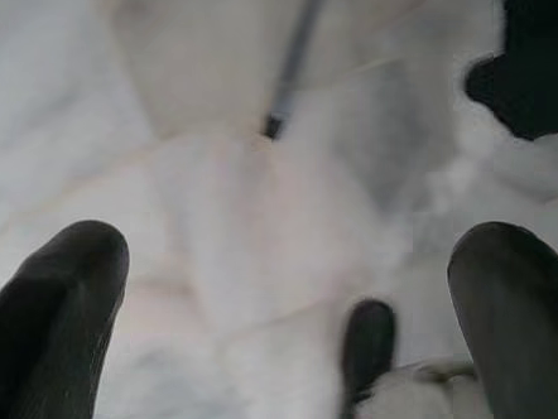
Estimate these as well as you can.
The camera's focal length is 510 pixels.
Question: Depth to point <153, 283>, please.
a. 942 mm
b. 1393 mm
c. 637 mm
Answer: c

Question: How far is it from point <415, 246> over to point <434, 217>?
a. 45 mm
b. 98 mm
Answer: a

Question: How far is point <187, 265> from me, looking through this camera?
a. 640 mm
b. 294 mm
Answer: a

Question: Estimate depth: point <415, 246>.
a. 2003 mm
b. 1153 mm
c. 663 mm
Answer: c

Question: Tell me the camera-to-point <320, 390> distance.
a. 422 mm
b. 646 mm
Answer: b

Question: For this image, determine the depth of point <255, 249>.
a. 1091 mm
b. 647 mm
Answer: b

